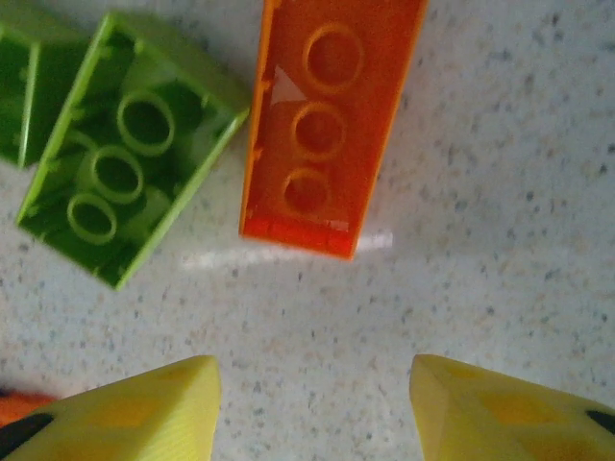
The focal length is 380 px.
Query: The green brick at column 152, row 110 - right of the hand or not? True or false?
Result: false
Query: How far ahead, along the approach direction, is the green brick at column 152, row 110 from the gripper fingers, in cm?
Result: 2.3 cm
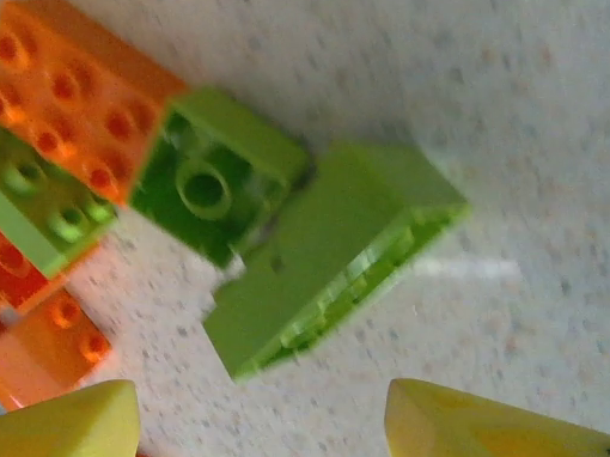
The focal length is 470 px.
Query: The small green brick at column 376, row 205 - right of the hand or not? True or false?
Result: true
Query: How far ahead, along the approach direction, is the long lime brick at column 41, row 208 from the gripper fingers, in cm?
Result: 4.5 cm
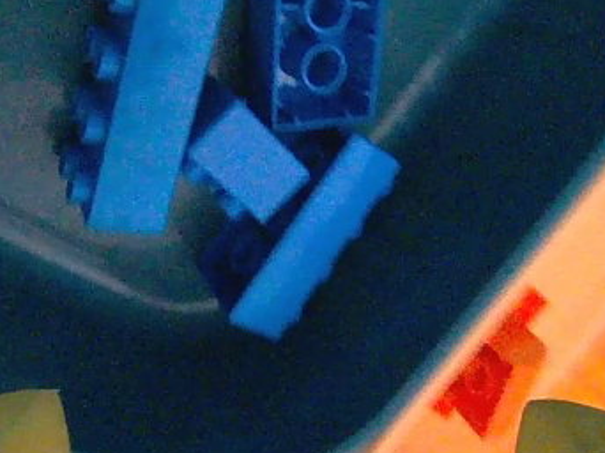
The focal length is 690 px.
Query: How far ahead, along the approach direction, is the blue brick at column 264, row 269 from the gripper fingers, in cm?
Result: 9.2 cm
